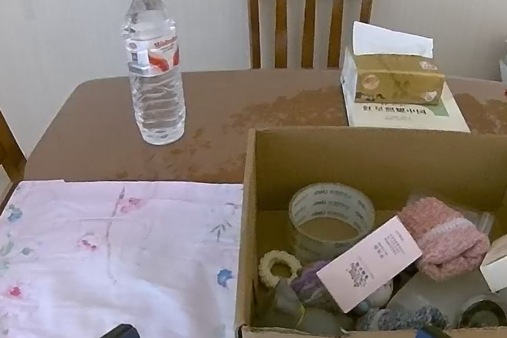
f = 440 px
In a horizontally flipped copy of this photo, which side would the book be on compared with the tape roll, right or left?
Left
If the tape roll shifted slightly left in the frame, would the horizontal distance between the tape roll and the book shrink?
No
